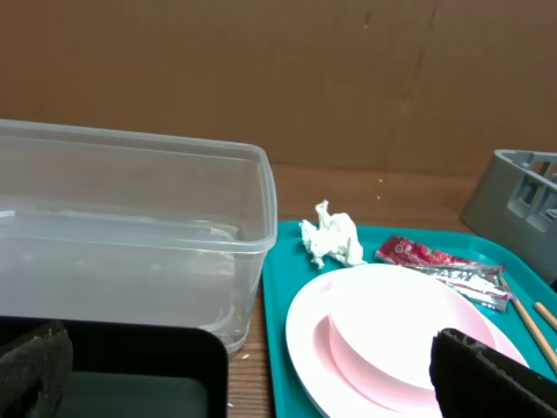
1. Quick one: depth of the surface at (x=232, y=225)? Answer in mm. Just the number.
416
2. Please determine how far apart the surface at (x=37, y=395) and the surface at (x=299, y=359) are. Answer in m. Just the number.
0.212
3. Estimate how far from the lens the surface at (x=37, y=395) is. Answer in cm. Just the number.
7.8
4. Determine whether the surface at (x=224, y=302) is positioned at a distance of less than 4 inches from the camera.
No
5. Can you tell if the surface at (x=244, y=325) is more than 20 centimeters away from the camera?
Yes
